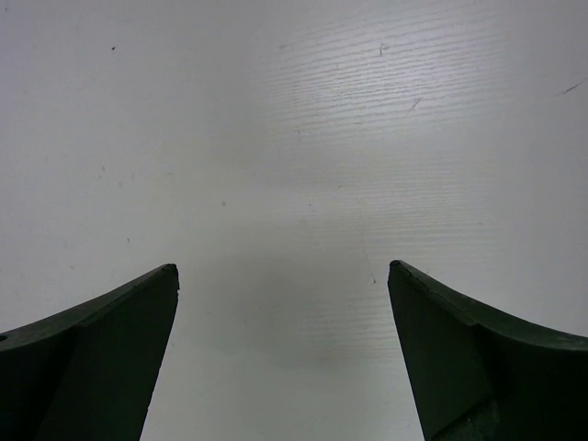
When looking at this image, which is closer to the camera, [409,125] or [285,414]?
[409,125]

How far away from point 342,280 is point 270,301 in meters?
0.057

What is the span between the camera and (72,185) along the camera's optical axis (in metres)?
0.289

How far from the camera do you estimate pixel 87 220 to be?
0.292 metres

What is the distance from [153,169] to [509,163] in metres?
0.249

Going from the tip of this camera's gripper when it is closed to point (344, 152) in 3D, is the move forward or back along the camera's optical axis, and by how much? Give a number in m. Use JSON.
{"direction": "forward", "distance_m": 0.099}

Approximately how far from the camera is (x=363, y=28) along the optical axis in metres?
0.232

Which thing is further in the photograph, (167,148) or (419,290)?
(167,148)

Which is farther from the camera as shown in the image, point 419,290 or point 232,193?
point 232,193

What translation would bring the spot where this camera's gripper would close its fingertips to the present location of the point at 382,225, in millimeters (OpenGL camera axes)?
(66, 18, -104)

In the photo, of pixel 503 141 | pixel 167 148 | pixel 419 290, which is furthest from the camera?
pixel 167 148

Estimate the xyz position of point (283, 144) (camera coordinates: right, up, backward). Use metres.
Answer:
(-0.009, 0.055, -0.254)

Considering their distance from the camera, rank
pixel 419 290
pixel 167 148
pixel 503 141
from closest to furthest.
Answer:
pixel 419 290
pixel 503 141
pixel 167 148

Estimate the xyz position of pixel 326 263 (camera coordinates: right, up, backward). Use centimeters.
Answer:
(2.2, -2.9, -26.5)

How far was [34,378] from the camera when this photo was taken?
0.068 m

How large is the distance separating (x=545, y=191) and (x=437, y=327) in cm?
18.8

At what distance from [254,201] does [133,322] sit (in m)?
0.165

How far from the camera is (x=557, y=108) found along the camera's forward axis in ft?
0.729

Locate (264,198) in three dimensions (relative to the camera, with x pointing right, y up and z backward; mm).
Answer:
(-23, 18, -264)

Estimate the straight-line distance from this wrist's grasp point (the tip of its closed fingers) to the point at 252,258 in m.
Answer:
0.128

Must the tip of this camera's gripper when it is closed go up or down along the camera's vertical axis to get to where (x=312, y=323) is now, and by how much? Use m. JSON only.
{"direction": "down", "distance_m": 0.057}

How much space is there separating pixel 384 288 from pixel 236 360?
13.2 cm

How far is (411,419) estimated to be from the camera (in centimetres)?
27.5

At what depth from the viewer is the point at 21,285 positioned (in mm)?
315

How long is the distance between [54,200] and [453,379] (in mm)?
318

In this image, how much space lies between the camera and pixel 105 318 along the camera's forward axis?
9.2 cm

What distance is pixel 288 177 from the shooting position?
0.258 m
